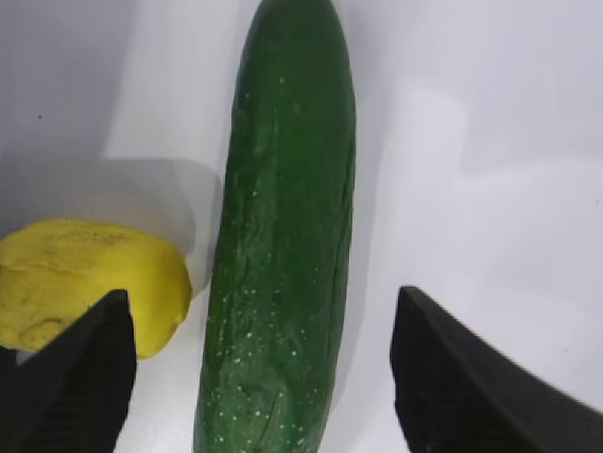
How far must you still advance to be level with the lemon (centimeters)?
3.4
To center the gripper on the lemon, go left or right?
left
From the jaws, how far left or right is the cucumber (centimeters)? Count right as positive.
+0.8
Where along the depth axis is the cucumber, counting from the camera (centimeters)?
14.7
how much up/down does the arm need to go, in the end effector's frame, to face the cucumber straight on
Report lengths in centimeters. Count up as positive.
+0.5
